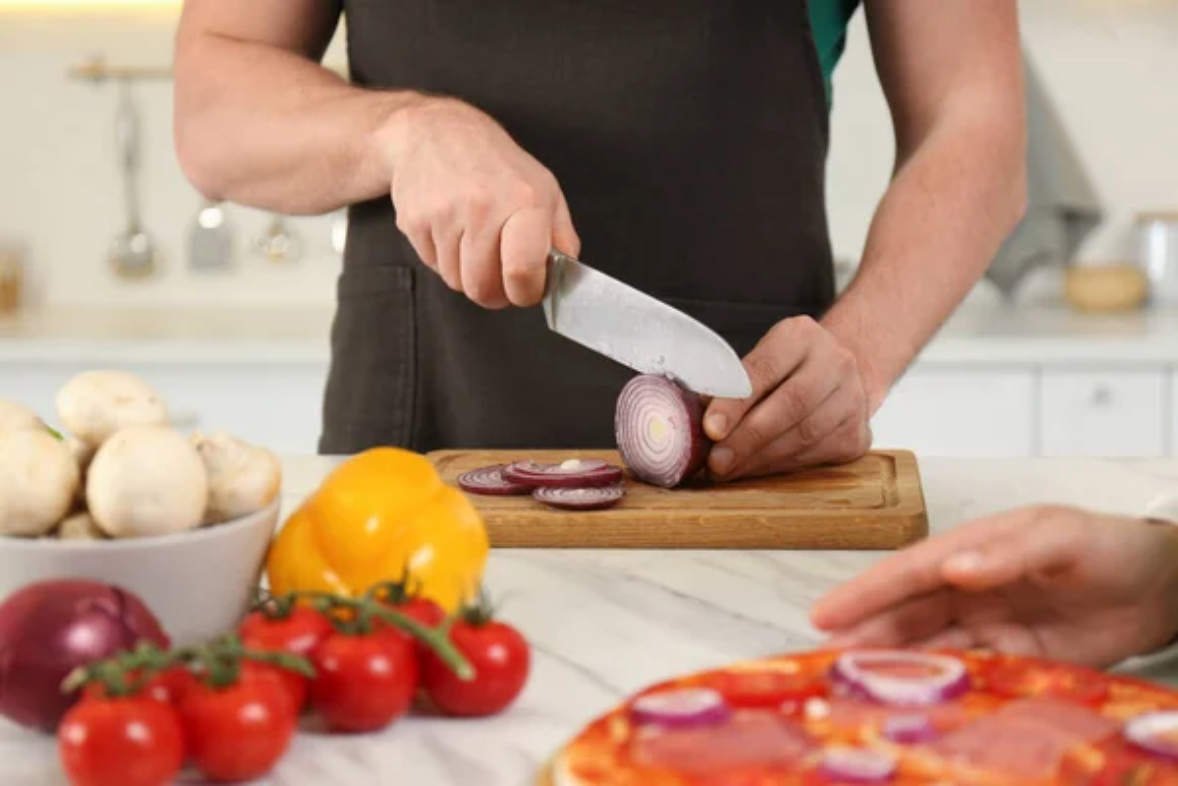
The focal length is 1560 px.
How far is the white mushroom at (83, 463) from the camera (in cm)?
87.5
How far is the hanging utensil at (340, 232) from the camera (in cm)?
342.4
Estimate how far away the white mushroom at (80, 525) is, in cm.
85.2
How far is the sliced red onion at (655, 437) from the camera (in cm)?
142.9
